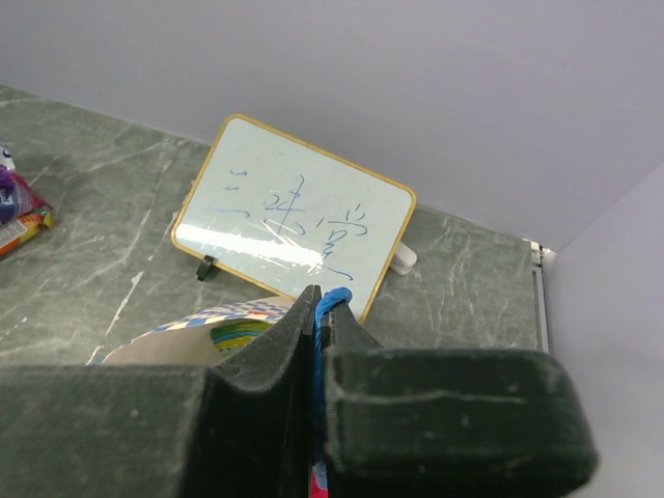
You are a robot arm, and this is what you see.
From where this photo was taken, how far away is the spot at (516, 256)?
0.722 m
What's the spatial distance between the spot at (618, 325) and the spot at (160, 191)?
0.702 m
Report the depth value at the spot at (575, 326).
0.632 m
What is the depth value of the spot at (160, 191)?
0.655 m
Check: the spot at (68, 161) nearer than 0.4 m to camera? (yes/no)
No
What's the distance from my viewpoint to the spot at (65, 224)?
0.592 m
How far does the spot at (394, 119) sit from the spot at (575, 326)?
0.426 m
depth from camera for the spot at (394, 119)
0.617 m
